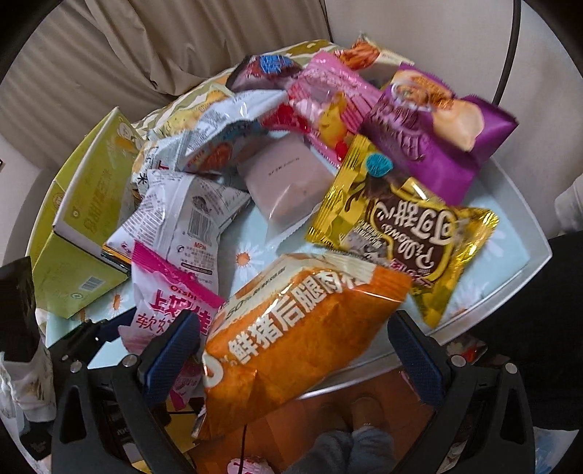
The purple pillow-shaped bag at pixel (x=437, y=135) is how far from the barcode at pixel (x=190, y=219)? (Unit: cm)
18.1 centimeters.
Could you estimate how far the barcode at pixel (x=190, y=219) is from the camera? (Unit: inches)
5.9 inches.
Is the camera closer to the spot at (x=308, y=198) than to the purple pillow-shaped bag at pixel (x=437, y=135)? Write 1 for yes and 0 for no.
0
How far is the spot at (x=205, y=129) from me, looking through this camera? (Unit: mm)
160 millimeters.
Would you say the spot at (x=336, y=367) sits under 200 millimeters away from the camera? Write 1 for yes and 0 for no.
1
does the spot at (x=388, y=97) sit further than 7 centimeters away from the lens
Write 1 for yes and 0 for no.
1
